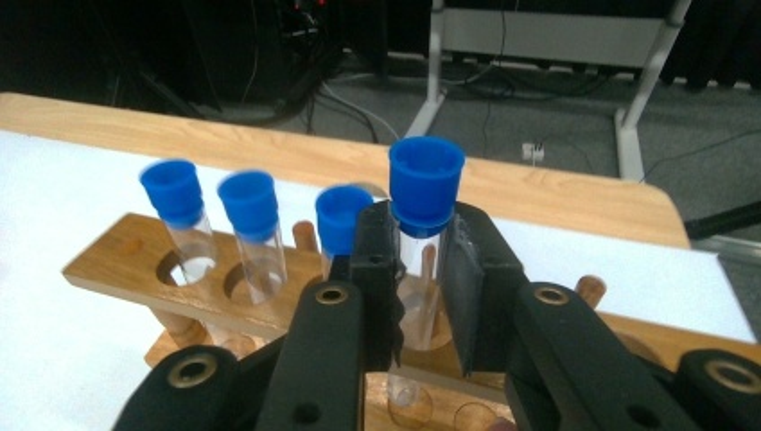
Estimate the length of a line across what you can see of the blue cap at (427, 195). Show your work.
Physical span: about 1.9 cm
Edge pixels: (427, 137), (427, 236)
Apparent span = 236 - 137 = 99 px
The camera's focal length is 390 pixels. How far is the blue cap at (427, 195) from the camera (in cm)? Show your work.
Distance = focal length * physical span / apparent span = 390 * 1.9 / 99 = 7.5 cm
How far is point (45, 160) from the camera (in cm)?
35.9
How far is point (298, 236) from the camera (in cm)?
17.3
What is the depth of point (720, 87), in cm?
167.9
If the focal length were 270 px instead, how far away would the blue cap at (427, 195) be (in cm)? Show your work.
Distance = focal length * physical span / apparent span = 270 * 1.9 / 99 = 5.2 cm
